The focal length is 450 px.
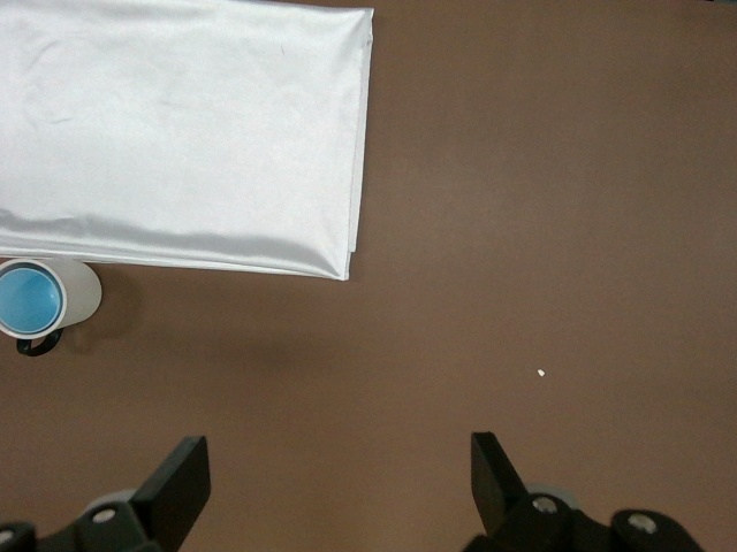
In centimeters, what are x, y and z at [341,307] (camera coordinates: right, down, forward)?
(-4.0, 4.1, 60.8)

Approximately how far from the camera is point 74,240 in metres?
0.58

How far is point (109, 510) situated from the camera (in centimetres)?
10.5

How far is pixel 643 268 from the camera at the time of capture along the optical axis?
2.016ft

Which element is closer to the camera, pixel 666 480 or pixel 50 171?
pixel 50 171

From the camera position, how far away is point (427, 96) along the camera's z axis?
1.934ft

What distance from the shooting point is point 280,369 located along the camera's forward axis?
612 millimetres

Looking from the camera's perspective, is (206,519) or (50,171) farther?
(206,519)

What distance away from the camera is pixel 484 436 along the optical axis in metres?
0.14

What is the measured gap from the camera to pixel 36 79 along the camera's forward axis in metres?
0.57

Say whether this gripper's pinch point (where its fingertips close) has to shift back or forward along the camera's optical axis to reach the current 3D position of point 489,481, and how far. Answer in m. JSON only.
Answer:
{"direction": "back", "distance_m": 0.038}

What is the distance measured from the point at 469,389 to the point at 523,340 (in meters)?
0.10

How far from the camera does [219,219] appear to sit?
23.07 inches

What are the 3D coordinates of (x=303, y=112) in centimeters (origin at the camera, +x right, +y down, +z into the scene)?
(-8.9, -21.7, 58.2)

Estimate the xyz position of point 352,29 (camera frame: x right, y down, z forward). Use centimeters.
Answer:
(-2.3, -32.1, 57.0)

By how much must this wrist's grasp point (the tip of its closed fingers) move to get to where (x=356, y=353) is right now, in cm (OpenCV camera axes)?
(-0.9, 4.4, 45.0)

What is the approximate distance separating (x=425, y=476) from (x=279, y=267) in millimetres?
358

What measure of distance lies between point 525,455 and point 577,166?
41.1 centimetres

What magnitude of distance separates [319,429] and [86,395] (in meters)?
0.32

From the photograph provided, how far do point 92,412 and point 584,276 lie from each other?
70.5 cm

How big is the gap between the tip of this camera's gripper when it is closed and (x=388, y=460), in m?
0.50

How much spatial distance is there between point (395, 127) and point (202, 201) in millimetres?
274

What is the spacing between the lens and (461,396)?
2.041 ft

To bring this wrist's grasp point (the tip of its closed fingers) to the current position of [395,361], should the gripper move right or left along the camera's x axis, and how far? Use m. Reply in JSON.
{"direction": "right", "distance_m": 0.044}
